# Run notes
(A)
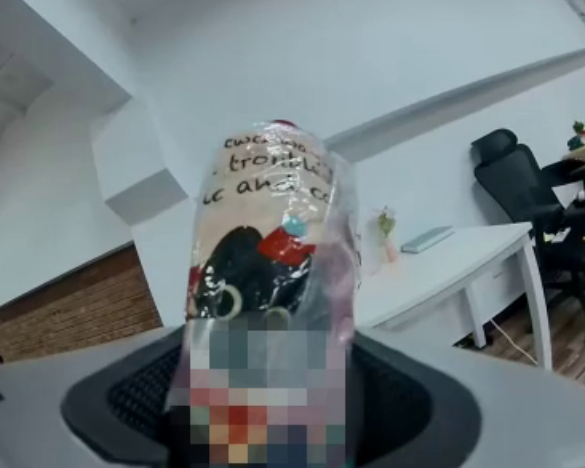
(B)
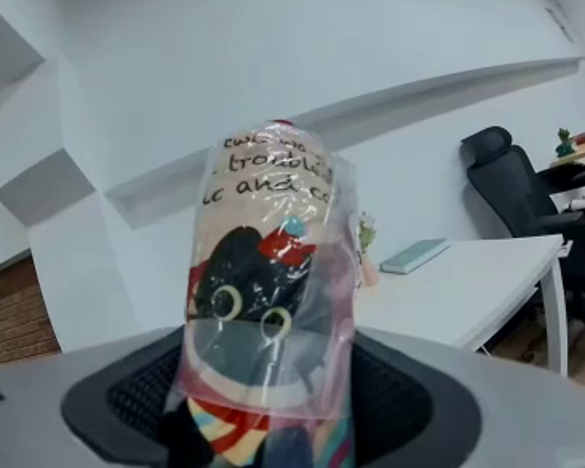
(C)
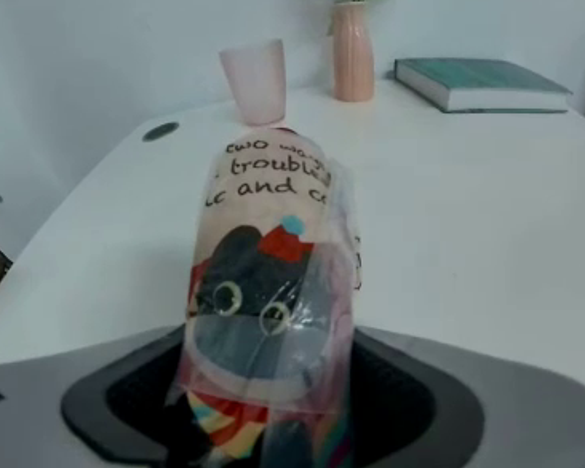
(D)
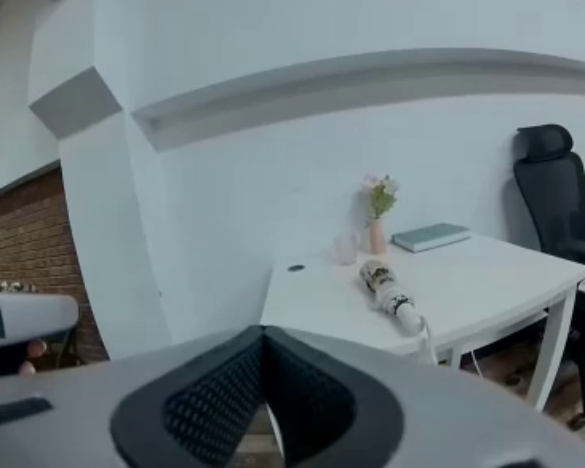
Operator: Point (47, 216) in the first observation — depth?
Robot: The estimated depth of point (47, 216) in the first observation from the camera is 122.4 centimeters.
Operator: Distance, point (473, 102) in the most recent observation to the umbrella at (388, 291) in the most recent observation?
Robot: The straight-line distance between point (473, 102) in the most recent observation and the umbrella at (388, 291) in the most recent observation is 105.2 centimeters.
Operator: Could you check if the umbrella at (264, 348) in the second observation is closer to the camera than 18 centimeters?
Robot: Yes.
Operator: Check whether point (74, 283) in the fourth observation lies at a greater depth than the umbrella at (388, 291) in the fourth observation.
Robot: Yes.
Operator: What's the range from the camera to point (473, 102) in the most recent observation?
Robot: The distance from the camera to point (473, 102) in the most recent observation is 91.3 centimeters.
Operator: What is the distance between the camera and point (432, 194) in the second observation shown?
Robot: From the lens, point (432, 194) in the second observation shown is about 114.7 centimeters away.
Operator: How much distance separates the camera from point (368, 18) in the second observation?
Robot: The scene depth at point (368, 18) in the second observation is 101.6 centimeters.
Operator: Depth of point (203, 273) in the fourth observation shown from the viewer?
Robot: From where the picture was taken, point (203, 273) in the fourth observation shown is about 104.1 centimeters away.
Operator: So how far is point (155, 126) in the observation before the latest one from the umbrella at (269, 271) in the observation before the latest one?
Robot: The estimated distance from the umbrella at (269, 271) in the observation before the latest one to point (155, 126) in the observation before the latest one is 43.0 centimeters.
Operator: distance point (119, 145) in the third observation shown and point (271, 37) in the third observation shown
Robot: Taking depth into account, point (119, 145) in the third observation shown and point (271, 37) in the third observation shown are 33.2 centimeters apart.
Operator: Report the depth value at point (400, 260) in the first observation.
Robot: Point (400, 260) in the first observation sits 120.1 centimeters from the camera.
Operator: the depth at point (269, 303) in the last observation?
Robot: The camera is separated from point (269, 303) in the last observation by 66.8 centimeters.
